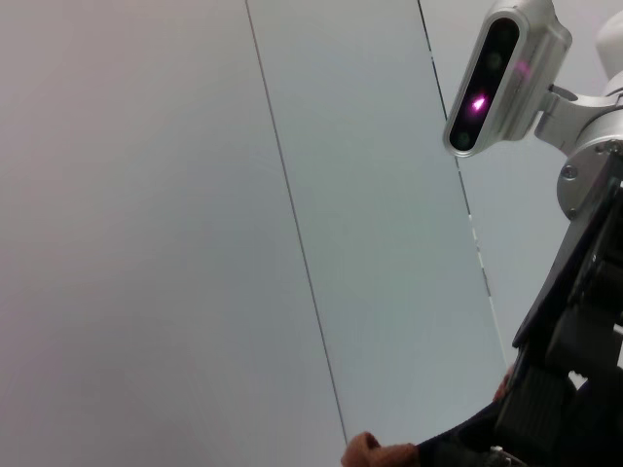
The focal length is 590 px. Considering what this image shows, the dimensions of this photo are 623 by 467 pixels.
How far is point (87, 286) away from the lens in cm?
44.1

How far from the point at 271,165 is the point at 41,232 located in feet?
0.787

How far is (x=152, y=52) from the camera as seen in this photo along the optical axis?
520mm

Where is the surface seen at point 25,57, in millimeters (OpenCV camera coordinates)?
(-205, -132, 441)

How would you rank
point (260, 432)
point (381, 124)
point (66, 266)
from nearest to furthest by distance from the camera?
point (66, 266), point (260, 432), point (381, 124)

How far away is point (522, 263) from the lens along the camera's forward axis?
2.826ft

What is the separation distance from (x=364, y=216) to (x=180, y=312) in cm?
28.2

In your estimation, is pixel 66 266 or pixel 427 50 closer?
pixel 66 266

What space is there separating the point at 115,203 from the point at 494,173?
589 millimetres

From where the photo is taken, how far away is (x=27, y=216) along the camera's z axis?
1.383ft

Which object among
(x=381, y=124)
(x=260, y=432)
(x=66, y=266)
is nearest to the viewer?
(x=66, y=266)

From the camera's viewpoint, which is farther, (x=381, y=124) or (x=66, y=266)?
(x=381, y=124)

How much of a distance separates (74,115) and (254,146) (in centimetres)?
18.0

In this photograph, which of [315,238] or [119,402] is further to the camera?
[315,238]

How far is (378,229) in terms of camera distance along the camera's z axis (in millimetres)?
712

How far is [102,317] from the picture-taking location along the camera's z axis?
1.459ft

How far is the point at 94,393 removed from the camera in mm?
431

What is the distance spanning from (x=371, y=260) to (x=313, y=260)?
0.098 metres

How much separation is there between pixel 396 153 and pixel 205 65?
11.75 inches

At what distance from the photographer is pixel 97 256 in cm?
45.1

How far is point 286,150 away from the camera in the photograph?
61.9cm

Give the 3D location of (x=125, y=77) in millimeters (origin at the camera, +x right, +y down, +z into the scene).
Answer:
(-149, -132, 496)

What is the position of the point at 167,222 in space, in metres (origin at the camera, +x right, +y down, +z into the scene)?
(-0.115, -0.012, 0.499)
